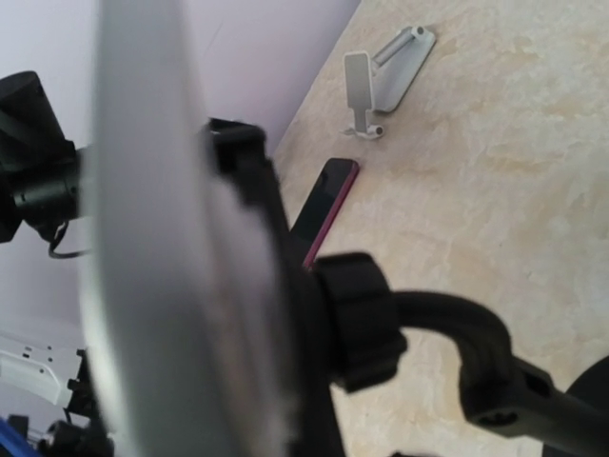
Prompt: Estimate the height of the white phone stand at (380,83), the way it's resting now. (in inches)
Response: 2.4 inches

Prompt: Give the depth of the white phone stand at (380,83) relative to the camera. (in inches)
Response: 22.7 inches

